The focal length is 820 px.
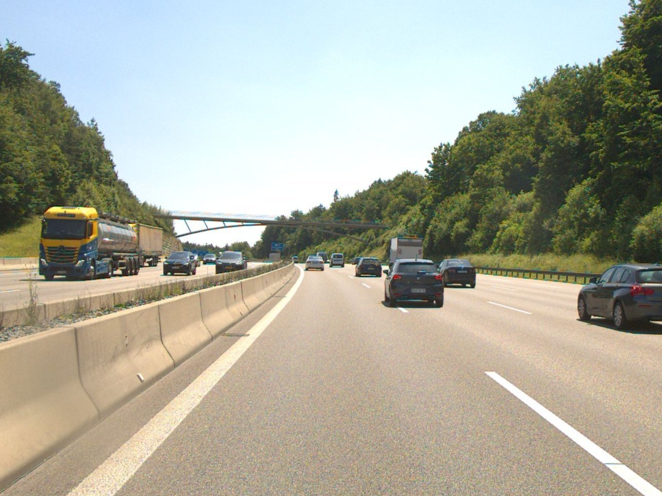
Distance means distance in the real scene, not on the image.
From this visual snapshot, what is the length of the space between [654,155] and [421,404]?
64.2 m

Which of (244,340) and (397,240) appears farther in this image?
(397,240)

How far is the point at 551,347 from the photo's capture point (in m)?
14.2

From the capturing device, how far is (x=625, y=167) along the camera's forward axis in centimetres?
6833

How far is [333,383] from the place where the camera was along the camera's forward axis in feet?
32.4

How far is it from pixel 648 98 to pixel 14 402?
69233 millimetres

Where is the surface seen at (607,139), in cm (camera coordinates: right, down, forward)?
(2447, -914, 7203)

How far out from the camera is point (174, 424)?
293 inches

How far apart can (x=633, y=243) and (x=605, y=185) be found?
20.3 m

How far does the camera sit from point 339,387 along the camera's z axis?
9617 millimetres

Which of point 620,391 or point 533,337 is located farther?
point 533,337

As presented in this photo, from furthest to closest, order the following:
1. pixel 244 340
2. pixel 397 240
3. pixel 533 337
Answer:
pixel 397 240 > pixel 533 337 > pixel 244 340

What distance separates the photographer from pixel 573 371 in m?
11.2

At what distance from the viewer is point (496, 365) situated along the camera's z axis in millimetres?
11668

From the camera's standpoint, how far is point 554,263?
74.9 metres

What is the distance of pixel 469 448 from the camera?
256 inches

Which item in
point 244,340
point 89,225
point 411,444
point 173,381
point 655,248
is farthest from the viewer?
point 655,248

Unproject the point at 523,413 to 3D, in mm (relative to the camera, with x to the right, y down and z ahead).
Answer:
(1900, 1559, 8044)

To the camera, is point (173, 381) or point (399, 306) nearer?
point (173, 381)

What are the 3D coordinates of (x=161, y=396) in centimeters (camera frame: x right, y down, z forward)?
(-181, 151, 884)

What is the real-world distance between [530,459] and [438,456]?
70 centimetres

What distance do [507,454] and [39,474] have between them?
3450 millimetres

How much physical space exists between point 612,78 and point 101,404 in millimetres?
76804
